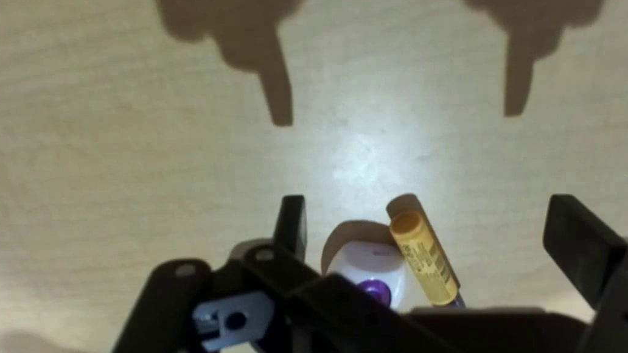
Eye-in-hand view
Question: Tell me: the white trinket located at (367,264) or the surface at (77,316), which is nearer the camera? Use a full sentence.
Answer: Out of the white trinket located at (367,264) and the surface at (77,316), closest to the camera is the white trinket located at (367,264).

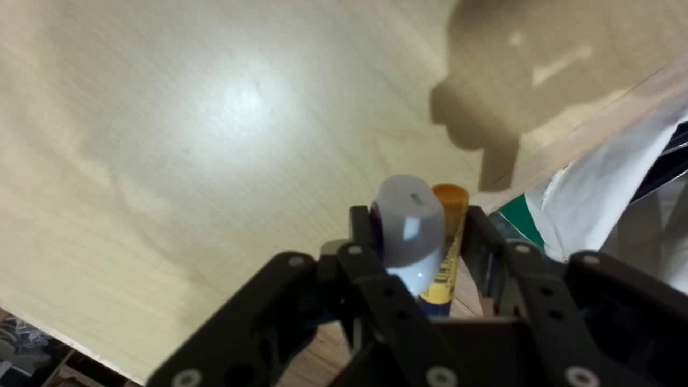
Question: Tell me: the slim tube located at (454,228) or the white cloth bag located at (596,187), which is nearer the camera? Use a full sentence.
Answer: Out of the slim tube located at (454,228) and the white cloth bag located at (596,187), closest to the camera is the slim tube.

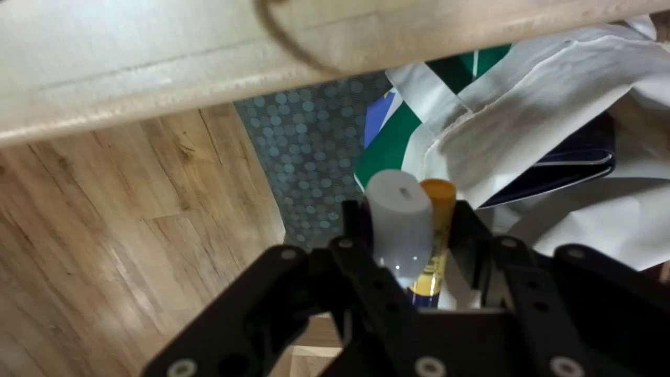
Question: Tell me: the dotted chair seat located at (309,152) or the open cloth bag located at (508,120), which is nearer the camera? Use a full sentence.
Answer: Out of the dotted chair seat located at (309,152) and the open cloth bag located at (508,120), closest to the camera is the open cloth bag.

